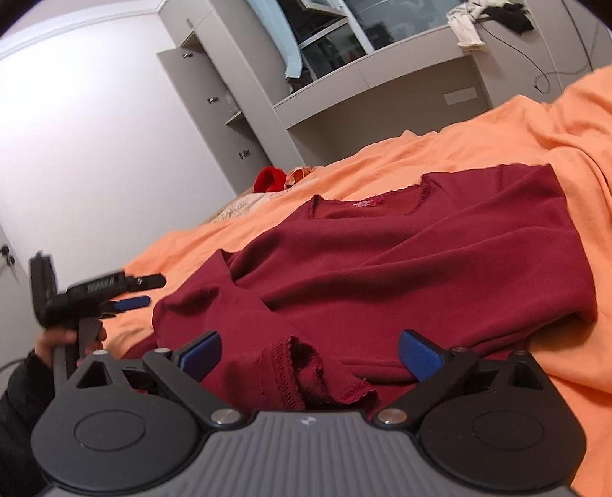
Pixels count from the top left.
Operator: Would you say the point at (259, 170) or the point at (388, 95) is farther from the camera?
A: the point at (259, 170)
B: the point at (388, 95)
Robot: A
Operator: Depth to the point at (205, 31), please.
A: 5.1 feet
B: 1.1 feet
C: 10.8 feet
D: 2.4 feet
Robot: A
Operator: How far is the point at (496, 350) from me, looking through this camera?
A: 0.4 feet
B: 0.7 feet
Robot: A
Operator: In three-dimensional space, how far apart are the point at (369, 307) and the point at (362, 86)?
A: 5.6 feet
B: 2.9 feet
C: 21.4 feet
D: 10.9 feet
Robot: A
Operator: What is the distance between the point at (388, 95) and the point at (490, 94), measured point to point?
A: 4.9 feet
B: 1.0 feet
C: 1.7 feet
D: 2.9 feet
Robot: D
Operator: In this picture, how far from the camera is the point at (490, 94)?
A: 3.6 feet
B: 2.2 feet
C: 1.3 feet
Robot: A
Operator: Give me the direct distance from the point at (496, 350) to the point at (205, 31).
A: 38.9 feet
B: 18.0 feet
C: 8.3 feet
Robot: C
